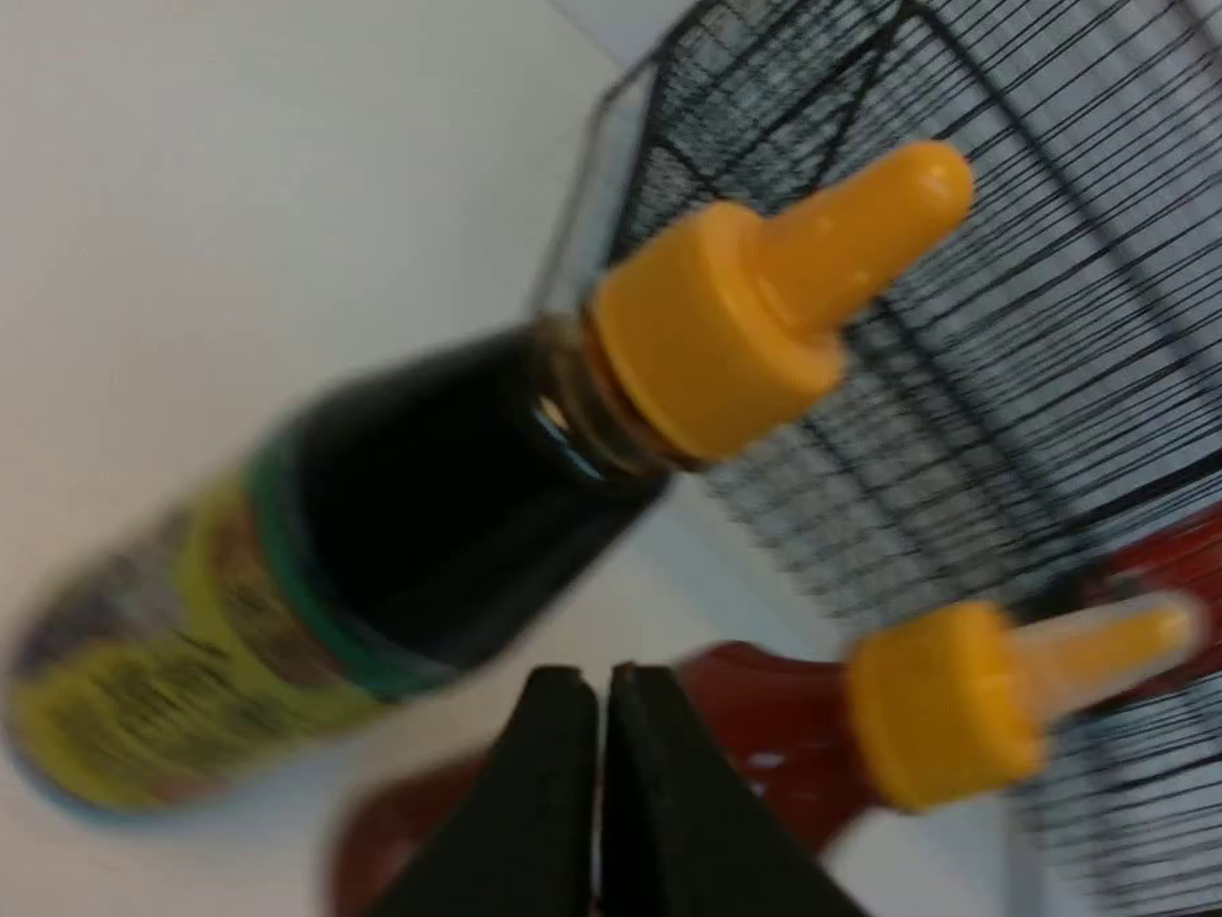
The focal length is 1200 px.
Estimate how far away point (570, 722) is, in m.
0.100
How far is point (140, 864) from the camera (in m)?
0.225
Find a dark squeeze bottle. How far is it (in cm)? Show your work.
Position in the image: (373, 552)
Opposite edges: (436, 354), (560, 591)
Apparent size = sqrt((560 - 436)^2 + (591 - 354)^2) = 267 px
True size ≈ 3.7 cm
Depth = focal length * true size / apparent size = 1200 * 3.7 / 267 = 16.6 cm
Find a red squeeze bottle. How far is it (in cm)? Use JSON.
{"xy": [900, 728], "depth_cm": 19.1}
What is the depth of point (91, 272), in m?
0.279
